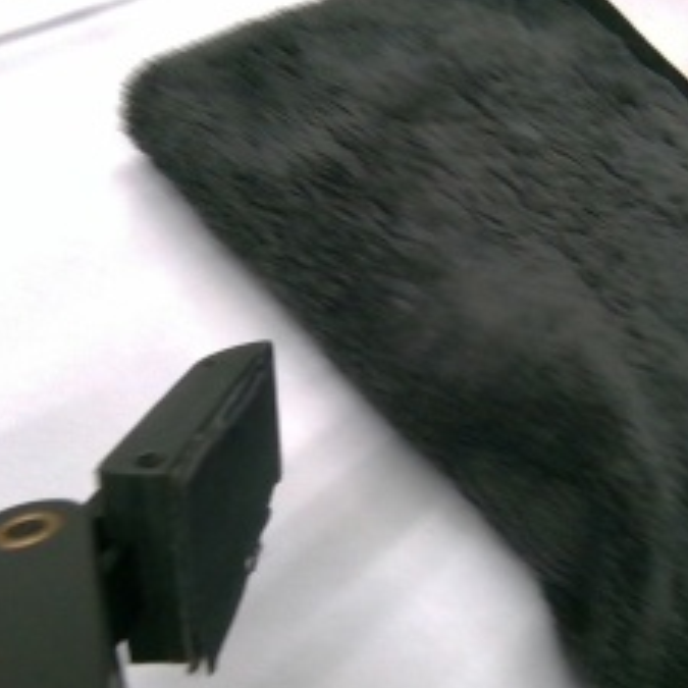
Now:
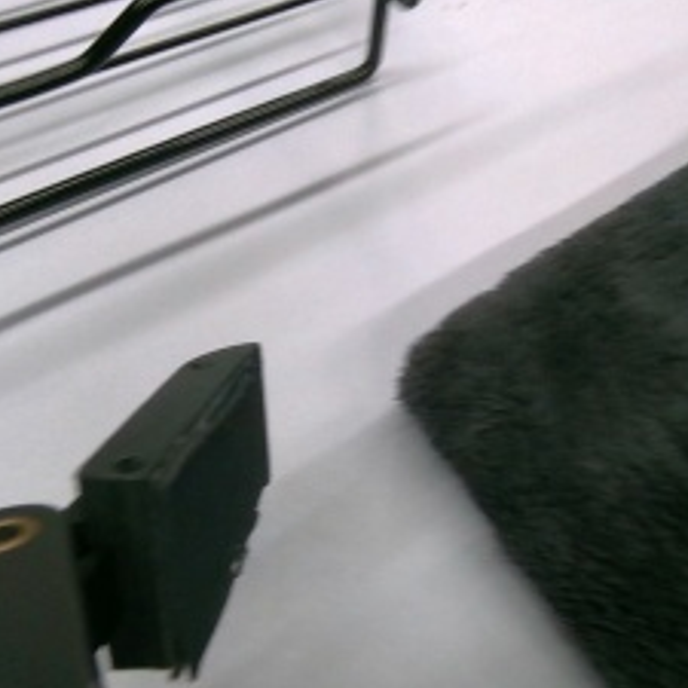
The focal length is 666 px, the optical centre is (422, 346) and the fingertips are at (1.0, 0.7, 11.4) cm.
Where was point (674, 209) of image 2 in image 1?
[355, 3]
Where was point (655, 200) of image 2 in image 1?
out of view
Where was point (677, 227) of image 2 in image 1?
[357, 14]
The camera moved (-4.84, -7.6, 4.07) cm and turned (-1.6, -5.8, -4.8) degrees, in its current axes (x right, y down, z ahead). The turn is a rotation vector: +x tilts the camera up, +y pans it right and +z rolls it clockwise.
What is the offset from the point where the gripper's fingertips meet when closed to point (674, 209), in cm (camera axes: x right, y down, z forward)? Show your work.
Same point in image 1: (355, 3)
Lens distortion: small
Without the rotation = (355, 3) rotated by (1.6, 5.8, 4.8) degrees = (452, -21)
Shift in y = -21 - 209 = -230 px
Pixels from centre = -21 - 346 = -367 px
Depth = (focal length * move down - pixels from centre * move ahead) / shift = (666 * (-7.6) - (-367) * 4.07) / (-230) = (-5061.6 - (-1493.69)) / (-230) = -3567.91 / (-230) = 15.5 cm
Right of the camera = (x - centre x) * depth / focal length = (674 - 422) * 15.5 / 666 = 5.9 cm
Down from the camera = (y - centre y) * depth / focal length = (209 - 346) * 15.5 / 666 = -3.2 cm
From the fingertips = (right, down, depth) - fingertips = (5.9, -3.2, 15.5) - (1.0, 0.7, 11.4) = (4.9, -3.9, 4.1) cm
Between the fingers? no
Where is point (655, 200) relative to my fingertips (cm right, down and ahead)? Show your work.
Same point in image 1: out of view, so can't triangulate
Estimated depth ~ 15.3 cm
Right of the camera = (x - centre x) * depth / focal length = (655 - 422) * 15.3 / 666 = 5.4 cm
Down from the camera = (y - centre y) * depth / focal length = (200 - 346) * 15.3 / 666 = -3.4 cm
From the fingertips = (right, down, depth) - fingertips = (5.4, -3.4, 15.3) - (1.0, 0.7, 11.4) = (4.4, -4.1, 3.9) cm
Between the fingers? no
